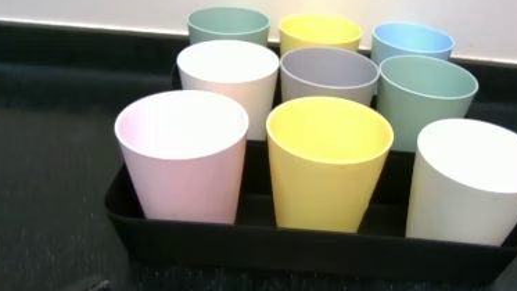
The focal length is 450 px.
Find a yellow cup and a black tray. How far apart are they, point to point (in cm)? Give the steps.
Yellow cup: at (329, 162), depth ≈ 24.3 cm
Black tray: at (315, 258), depth ≈ 28.2 cm
Offset across the image ≈ 5.9 cm
Depth offset = 28.2 - 24.3 = 3.9 cm
Straight-line distance = √(offset across the image² + depth offset²) = √(5.9² + 3.9²) = 7.1 cm
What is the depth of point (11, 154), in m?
0.37
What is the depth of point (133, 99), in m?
0.47
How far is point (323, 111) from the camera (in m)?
0.30
